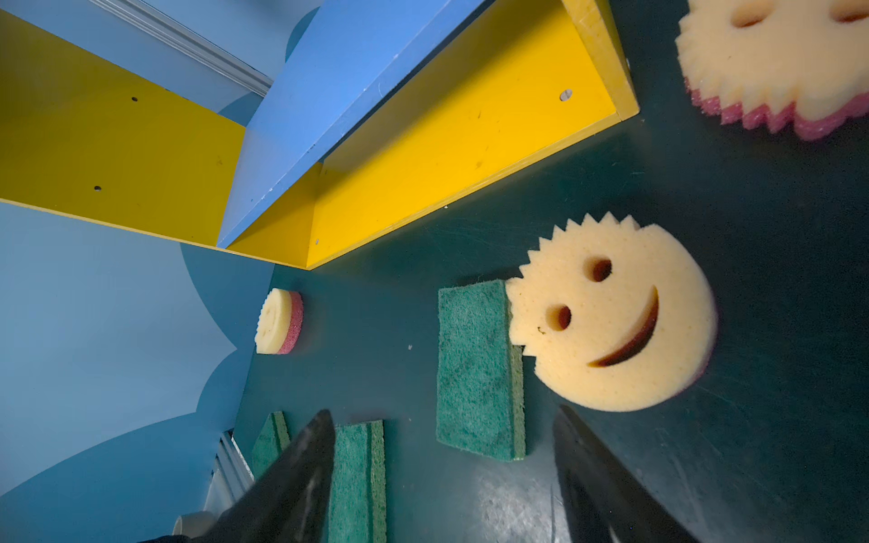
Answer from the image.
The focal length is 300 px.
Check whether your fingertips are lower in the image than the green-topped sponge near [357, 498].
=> No.
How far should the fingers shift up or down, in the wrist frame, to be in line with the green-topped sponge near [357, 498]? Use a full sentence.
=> Aligning the fingers with the green-topped sponge near [357, 498], as seen in the wrist camera, takes a vertical move of 23.8 cm down.
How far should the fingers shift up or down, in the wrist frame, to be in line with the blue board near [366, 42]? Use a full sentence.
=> Aligning the fingers with the blue board near [366, 42], as seen in the wrist camera, takes a vertical move of 11.2 cm up.
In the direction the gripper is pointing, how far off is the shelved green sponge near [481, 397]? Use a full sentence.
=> Measured along the approach axis, the fingertips are short of the shelved green sponge near [481, 397] by 9.1 cm.
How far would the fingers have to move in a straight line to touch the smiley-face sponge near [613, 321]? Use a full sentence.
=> The separation between the fingertips and the smiley-face sponge near [613, 321] measures 11.6 cm.
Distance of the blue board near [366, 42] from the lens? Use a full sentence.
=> Relative to the camera, the blue board near [366, 42] sits at a depth of 21.4 cm.
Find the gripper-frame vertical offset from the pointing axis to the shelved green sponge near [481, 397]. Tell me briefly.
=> Move 10.4 cm down.
